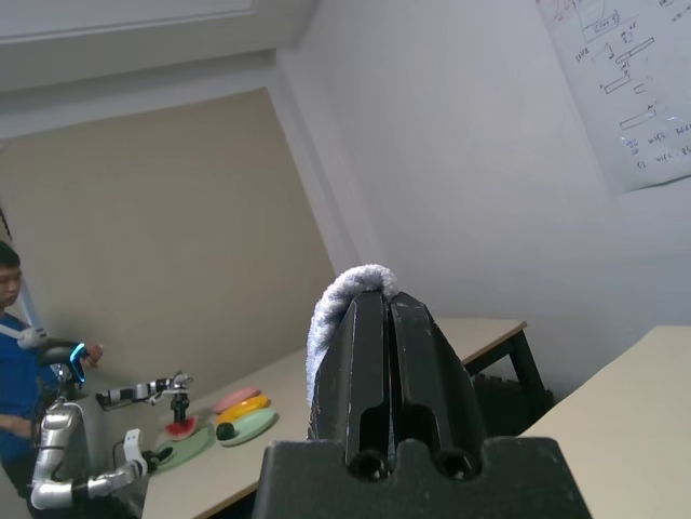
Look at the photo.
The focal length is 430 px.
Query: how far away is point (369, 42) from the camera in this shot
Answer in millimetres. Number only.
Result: 1849
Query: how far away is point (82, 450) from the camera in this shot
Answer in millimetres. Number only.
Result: 1149
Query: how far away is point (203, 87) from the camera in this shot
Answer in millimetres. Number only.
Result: 2170
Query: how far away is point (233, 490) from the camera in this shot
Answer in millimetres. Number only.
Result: 906
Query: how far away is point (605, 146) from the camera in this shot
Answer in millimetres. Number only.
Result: 1213
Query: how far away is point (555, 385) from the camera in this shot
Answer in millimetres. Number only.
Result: 1670
